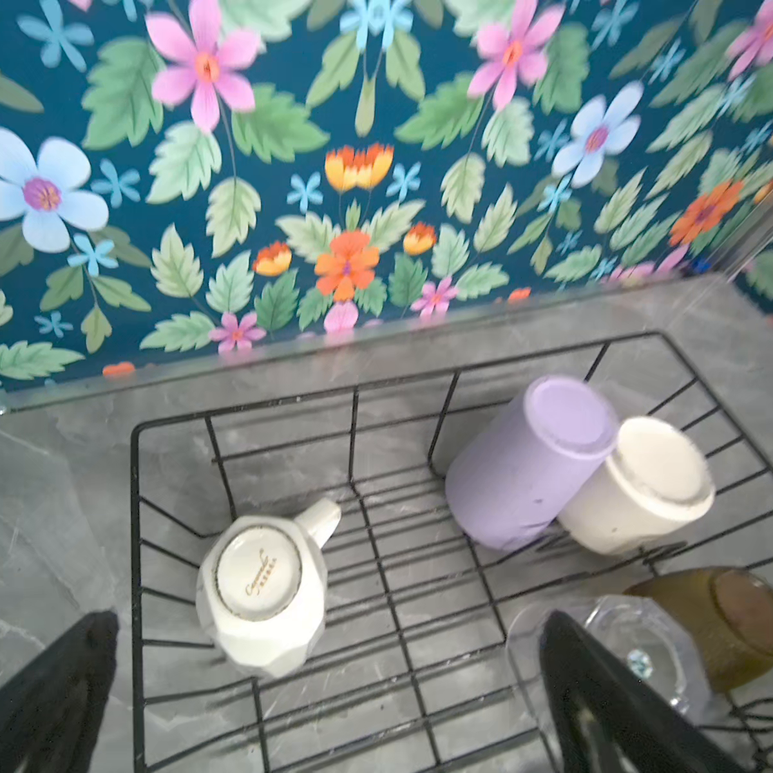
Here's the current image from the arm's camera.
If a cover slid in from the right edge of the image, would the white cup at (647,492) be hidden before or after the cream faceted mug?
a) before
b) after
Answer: a)
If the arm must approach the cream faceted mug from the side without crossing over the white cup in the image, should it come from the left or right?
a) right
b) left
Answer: b)
